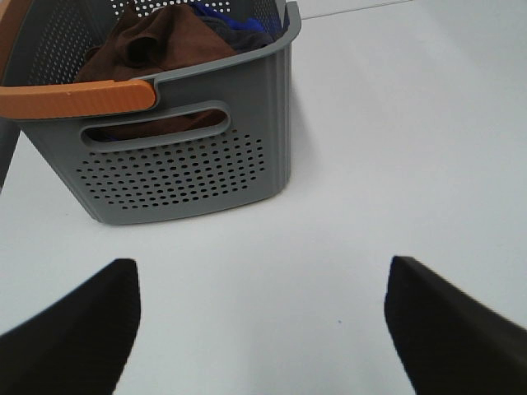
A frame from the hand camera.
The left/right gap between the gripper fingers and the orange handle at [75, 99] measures 13.2cm left.
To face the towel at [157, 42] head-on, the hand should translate 10.6cm left and 5.5cm up.
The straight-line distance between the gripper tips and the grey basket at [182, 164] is 26.7cm.
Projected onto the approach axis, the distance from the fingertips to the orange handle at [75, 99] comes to 19.7cm.
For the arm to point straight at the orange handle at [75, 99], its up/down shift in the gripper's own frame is 2.2cm up.
